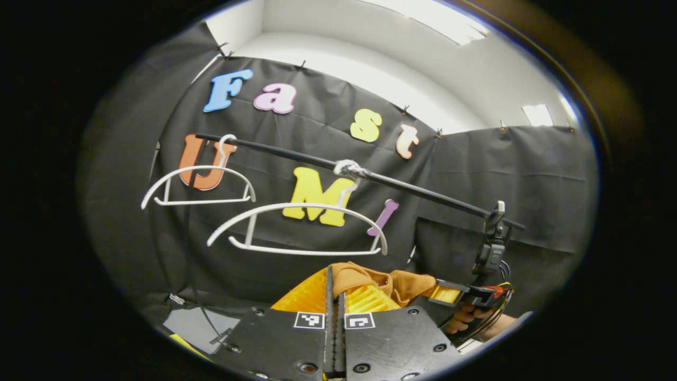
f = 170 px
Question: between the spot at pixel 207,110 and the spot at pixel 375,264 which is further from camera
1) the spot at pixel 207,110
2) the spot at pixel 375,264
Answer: 2

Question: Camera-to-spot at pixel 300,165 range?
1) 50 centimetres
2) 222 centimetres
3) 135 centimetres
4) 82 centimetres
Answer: 4

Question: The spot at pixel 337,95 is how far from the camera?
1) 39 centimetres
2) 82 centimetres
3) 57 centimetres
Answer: 2

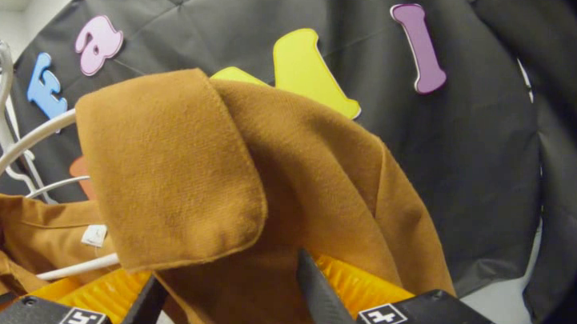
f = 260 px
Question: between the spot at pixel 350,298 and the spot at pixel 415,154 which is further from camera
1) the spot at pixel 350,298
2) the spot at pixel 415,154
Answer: 2

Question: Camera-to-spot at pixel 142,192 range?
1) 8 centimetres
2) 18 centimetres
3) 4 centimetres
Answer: 1

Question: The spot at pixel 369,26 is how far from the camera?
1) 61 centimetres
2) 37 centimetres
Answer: 1

